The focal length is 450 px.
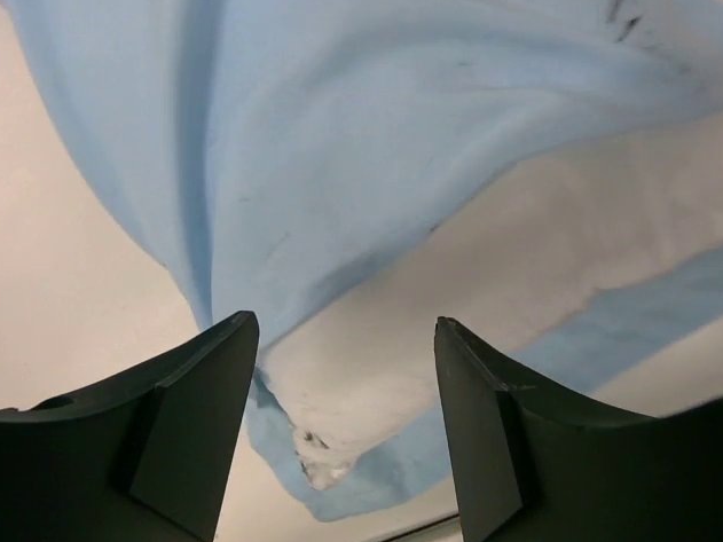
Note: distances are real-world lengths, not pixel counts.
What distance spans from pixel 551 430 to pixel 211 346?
3.17 inches

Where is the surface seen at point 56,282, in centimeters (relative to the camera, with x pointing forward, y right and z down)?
(43.4, -29.8, 1.1)

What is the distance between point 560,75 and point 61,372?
0.505m

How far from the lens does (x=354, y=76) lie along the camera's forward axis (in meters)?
0.176

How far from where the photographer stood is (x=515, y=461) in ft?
0.239

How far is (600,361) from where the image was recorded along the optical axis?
0.341 m

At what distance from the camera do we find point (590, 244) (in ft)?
0.669

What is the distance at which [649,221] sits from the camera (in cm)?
20.1

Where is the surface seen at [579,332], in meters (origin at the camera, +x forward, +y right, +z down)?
(0.341, 0.166, 0.047)

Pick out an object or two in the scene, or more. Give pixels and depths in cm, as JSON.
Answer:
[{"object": "pillow", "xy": [453, 305], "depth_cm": 21.7}]

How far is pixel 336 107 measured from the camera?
0.181 m

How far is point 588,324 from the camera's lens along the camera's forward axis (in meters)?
0.339

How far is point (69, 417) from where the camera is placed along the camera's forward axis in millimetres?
61

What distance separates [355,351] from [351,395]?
30mm

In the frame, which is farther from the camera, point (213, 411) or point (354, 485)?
point (354, 485)

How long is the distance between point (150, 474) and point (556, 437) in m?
0.067

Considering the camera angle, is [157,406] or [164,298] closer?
[157,406]

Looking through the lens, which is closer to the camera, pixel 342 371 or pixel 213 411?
pixel 213 411
